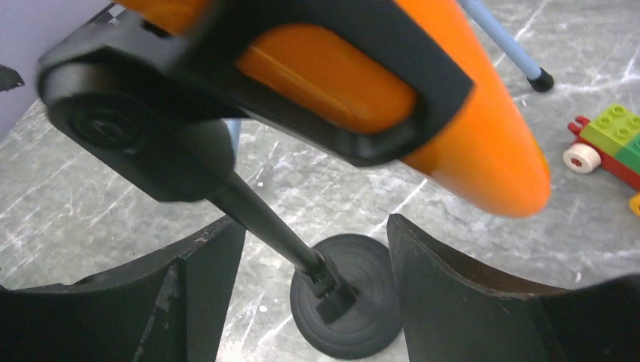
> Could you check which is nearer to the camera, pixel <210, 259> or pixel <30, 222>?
pixel <210, 259>
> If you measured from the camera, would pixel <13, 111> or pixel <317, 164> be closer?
pixel <317, 164>
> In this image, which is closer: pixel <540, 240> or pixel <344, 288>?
pixel <344, 288>
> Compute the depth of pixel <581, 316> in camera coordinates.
4.0 cm
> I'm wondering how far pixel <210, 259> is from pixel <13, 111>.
73.2 cm
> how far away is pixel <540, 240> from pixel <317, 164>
23.8 cm
